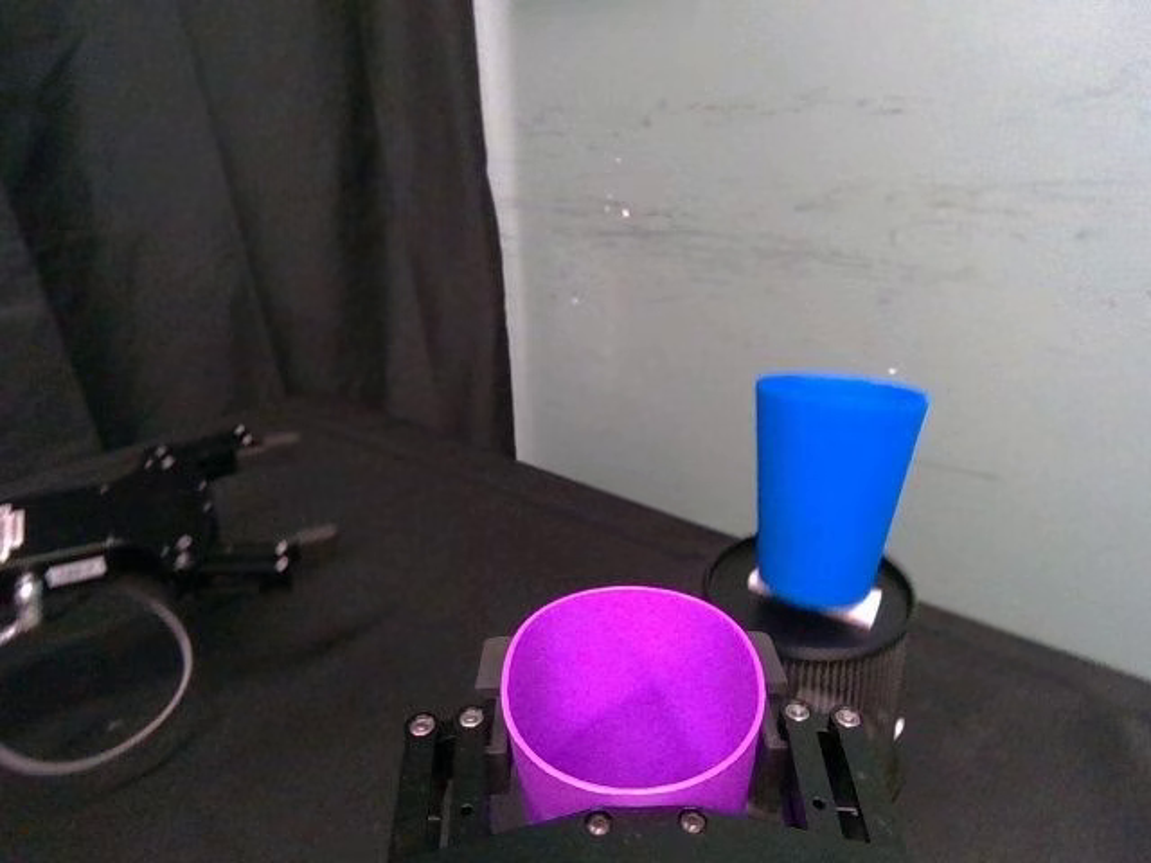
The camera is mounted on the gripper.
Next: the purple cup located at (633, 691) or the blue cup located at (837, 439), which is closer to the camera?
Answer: the purple cup
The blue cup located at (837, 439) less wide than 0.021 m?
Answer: nope
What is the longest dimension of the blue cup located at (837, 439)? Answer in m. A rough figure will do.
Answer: 0.09 m
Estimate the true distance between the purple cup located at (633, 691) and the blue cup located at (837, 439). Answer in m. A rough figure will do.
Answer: 0.12 m
